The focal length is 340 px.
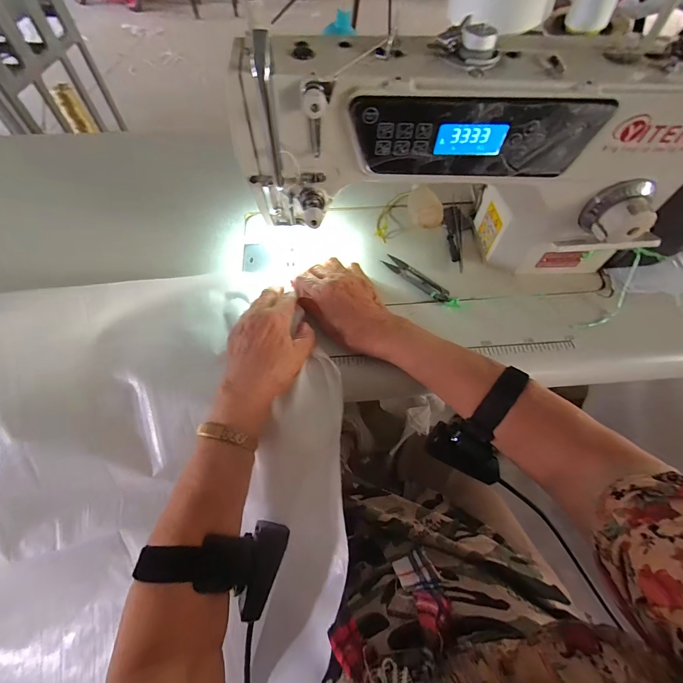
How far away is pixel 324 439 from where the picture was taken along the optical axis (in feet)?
1.176

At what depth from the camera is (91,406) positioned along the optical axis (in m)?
0.341

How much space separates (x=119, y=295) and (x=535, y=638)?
482 millimetres

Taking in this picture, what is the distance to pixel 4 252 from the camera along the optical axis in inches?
25.25

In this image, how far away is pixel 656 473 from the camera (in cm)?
23.5

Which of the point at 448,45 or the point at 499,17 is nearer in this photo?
the point at 448,45

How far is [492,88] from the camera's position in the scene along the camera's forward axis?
0.257 m

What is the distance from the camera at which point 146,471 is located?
0.343 meters

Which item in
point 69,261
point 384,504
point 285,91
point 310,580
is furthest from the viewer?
point 69,261

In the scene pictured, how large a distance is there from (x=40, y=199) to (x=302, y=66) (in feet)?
2.392

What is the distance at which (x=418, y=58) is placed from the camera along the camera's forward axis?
0.265 m

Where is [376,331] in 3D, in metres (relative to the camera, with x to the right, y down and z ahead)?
(0.035, -0.010, 0.339)

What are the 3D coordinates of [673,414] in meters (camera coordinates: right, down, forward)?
(0.518, 0.114, 0.530)

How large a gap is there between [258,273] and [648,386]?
64.2 cm

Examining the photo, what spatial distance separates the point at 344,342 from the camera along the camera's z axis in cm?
35.6

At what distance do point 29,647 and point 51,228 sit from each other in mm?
718

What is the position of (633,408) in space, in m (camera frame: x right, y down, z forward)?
(0.518, 0.120, 0.602)

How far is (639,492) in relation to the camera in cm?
22.2

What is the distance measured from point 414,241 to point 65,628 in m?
0.597

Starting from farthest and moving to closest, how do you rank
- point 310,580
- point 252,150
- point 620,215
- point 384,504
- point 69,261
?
1. point 69,261
2. point 384,504
3. point 310,580
4. point 620,215
5. point 252,150

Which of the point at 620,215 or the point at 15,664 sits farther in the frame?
the point at 15,664

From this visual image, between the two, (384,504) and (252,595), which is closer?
(252,595)

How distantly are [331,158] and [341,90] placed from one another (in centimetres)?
5.5
